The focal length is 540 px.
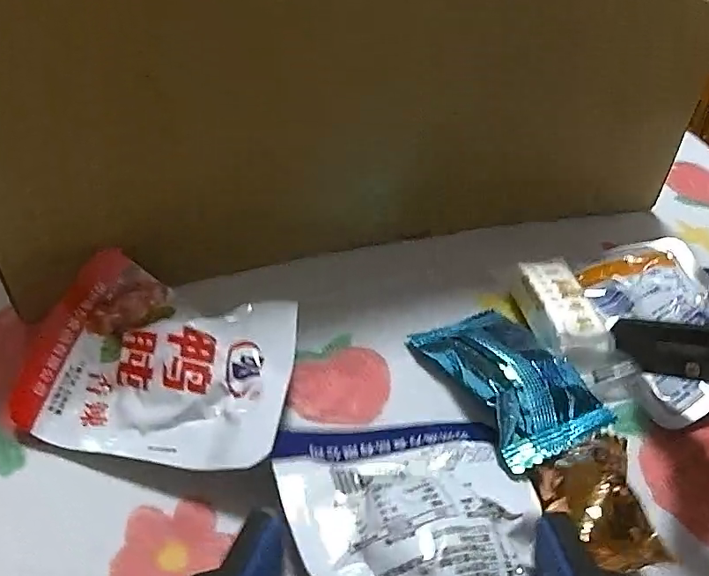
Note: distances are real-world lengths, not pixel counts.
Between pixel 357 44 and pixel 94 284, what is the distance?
4.40 inches

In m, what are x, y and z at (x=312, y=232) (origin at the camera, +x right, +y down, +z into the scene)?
(-0.016, -0.021, 0.202)

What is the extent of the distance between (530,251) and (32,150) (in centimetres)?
19.2

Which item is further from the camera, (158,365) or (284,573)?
(158,365)

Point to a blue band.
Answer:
(387, 441)

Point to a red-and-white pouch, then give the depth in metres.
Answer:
[153,372], 0.147 metres

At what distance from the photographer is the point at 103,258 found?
17.1cm

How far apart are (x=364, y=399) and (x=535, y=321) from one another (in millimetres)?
66

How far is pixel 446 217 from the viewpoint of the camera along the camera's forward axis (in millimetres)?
219

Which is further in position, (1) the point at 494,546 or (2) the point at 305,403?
(2) the point at 305,403

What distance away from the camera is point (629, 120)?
0.211 m

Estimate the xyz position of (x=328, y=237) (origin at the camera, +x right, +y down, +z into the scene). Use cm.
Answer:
(-1.0, -1.9, 20.6)

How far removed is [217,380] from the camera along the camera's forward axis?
0.145 meters

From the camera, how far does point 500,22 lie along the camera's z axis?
16.3 centimetres

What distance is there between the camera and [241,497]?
0.431ft

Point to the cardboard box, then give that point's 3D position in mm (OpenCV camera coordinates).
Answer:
[321,91], at (-11, -63, 164)

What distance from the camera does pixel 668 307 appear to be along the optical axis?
17.8 cm

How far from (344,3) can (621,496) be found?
0.512ft

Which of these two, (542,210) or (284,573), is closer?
(284,573)

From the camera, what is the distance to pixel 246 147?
168mm
